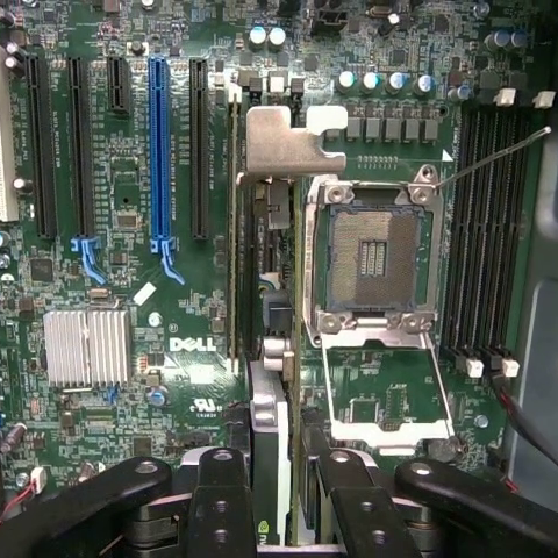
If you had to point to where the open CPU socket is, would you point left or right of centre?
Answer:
Right
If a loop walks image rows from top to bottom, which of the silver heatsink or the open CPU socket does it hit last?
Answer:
The silver heatsink
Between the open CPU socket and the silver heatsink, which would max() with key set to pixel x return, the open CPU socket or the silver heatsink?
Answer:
The open CPU socket
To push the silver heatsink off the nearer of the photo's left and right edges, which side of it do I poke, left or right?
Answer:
Right
